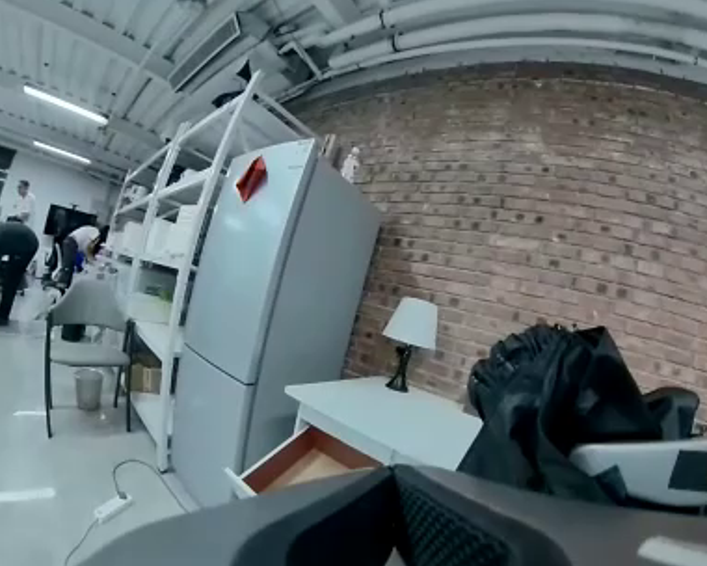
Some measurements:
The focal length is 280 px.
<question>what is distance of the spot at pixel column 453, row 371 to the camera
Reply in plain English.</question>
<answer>The spot at pixel column 453, row 371 is at a depth of 42.0 inches.</answer>
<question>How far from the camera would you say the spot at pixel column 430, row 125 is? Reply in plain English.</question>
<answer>The spot at pixel column 430, row 125 appears at a camera distance of 57.3 inches.</answer>
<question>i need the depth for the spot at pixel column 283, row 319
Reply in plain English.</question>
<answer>The spot at pixel column 283, row 319 is at a depth of 38.0 inches.</answer>
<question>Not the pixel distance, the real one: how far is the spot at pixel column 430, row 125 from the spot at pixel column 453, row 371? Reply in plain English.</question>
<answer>The distance of the spot at pixel column 430, row 125 from the spot at pixel column 453, row 371 is about 51.3 inches.</answer>
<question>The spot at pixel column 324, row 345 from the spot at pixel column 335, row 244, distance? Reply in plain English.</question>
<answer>The distance from the spot at pixel column 324, row 345 to the spot at pixel column 335, row 244 is 16.4 inches.</answer>
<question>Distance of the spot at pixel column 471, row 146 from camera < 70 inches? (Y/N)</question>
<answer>Y</answer>
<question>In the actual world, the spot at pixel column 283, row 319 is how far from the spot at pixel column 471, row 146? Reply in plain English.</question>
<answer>The 3D distance between the spot at pixel column 283, row 319 and the spot at pixel column 471, row 146 comes to 46.9 inches.</answer>
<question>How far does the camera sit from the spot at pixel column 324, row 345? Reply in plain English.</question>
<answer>The estimated depth of the spot at pixel column 324, row 345 from the camera is 46.0 inches.</answer>
